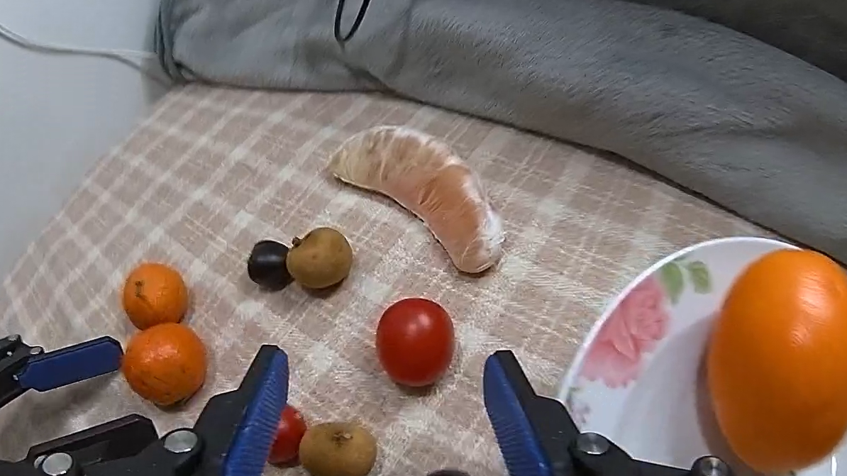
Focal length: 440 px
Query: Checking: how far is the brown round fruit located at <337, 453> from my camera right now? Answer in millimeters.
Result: around 139 millimetres
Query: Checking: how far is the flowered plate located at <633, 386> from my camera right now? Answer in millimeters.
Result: around 128 millimetres
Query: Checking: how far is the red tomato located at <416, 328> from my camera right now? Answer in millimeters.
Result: around 153 millimetres
